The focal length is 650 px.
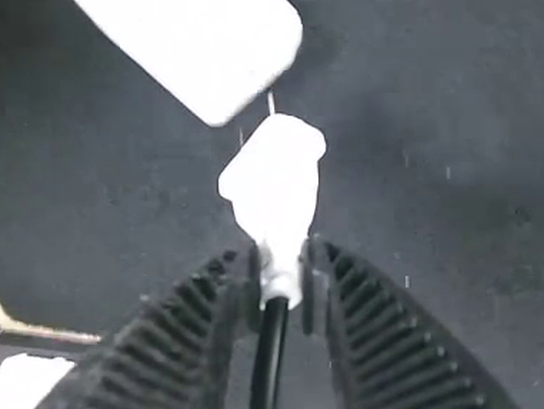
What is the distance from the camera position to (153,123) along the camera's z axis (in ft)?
0.584

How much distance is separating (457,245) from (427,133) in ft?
0.124

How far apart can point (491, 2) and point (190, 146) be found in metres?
0.087

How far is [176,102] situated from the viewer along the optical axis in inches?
6.82

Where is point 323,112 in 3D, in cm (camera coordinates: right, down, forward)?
(1.3, -2.4, 16.8)

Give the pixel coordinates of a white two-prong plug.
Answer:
(273, 172)

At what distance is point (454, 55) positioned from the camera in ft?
0.505

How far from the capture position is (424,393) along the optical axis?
91 mm

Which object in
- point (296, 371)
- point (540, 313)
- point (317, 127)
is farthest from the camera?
point (296, 371)

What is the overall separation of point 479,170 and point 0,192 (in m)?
0.139

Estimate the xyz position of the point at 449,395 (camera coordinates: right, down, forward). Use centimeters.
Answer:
(2.5, 2.6, 9.0)

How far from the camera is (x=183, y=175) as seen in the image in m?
0.186

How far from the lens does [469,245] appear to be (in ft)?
0.605

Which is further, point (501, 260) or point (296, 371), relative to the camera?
point (296, 371)

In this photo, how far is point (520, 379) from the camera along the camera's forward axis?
21.2 centimetres

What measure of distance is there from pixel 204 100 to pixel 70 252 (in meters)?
0.075

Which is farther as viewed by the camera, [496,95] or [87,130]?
[87,130]

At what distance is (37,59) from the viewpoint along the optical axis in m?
0.172
